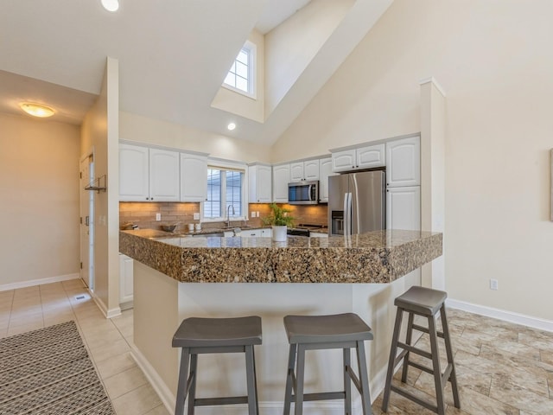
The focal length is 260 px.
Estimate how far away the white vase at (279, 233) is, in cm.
151.5
